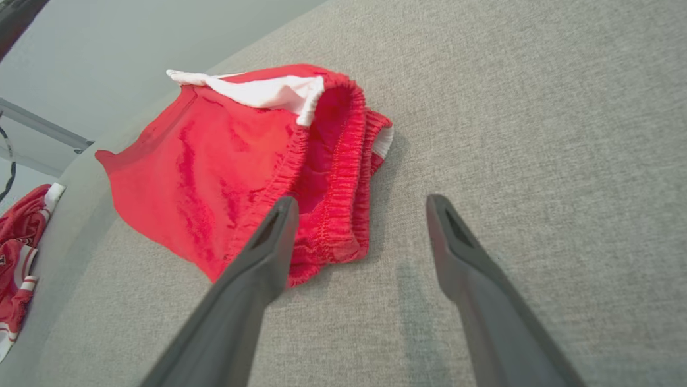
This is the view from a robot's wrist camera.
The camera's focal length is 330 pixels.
Operator: Who is nearer to the camera, point column 58, row 0 or point column 440, row 326?
Robot: point column 440, row 326
Operator: Who is nearer to the camera, point column 70, row 198 or point column 257, row 300?
Robot: point column 257, row 300
Operator: Who is nearer to the camera, point column 462, row 384 or point column 455, row 97?
Robot: point column 462, row 384
Operator: What's the camera depth reading for point column 312, row 186? Give it in mm. Leave out the unit.
Robot: 167
